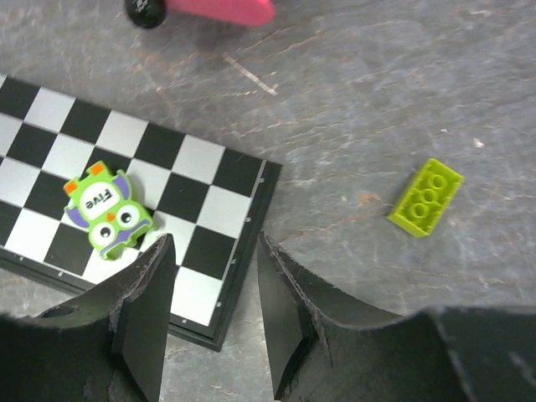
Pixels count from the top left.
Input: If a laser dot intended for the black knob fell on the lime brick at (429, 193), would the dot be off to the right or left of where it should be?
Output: right
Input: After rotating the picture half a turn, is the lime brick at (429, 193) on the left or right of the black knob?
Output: left
